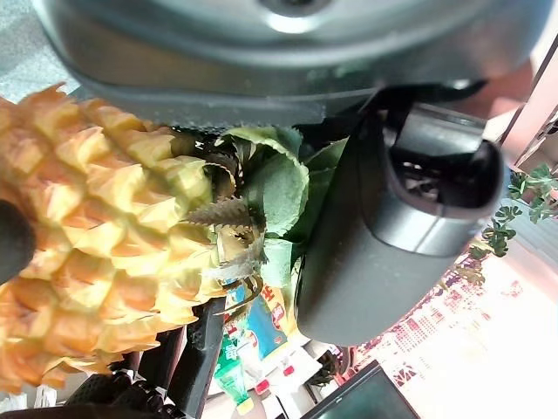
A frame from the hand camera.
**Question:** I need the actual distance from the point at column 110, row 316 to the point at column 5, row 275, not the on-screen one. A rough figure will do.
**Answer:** Approx. 1 inch

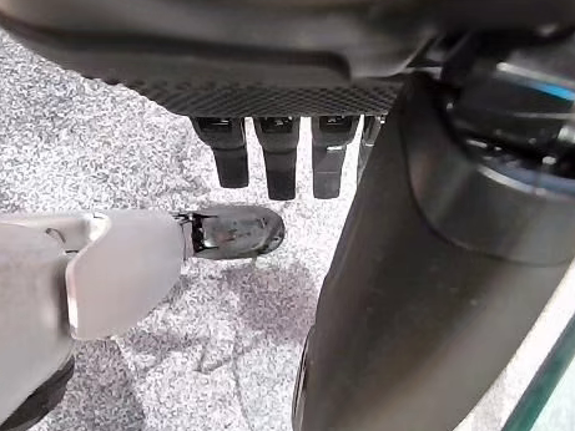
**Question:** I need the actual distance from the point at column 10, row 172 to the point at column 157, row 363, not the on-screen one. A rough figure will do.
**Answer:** Approx. 12 inches

